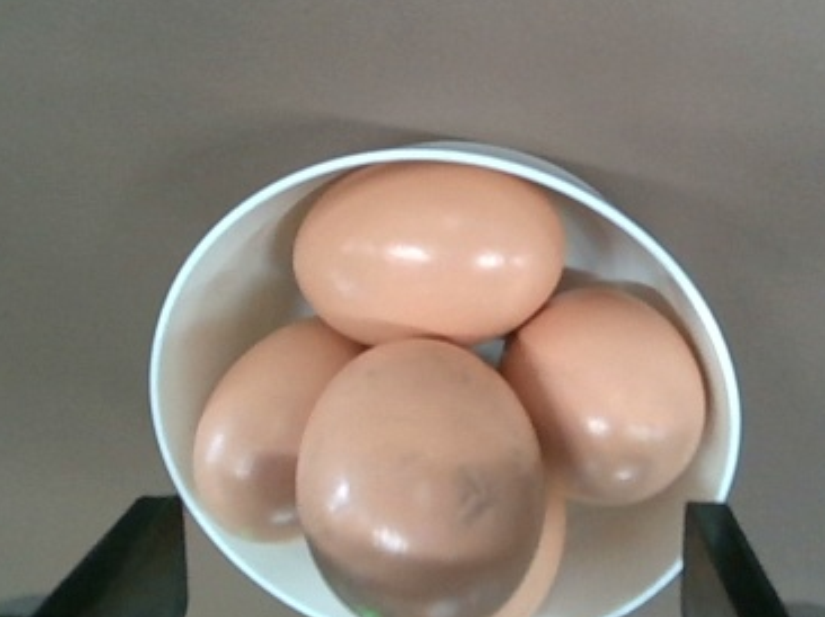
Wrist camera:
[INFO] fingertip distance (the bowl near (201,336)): 6.5 cm
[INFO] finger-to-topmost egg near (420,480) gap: 2.1 cm
